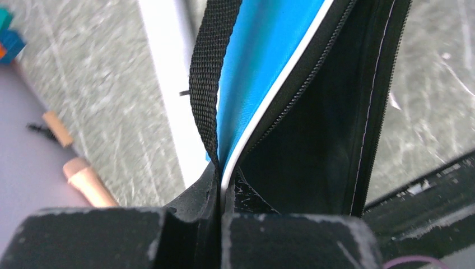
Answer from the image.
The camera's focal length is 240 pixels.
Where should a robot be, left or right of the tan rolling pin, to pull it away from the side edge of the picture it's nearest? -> right
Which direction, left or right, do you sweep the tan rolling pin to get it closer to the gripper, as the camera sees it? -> right
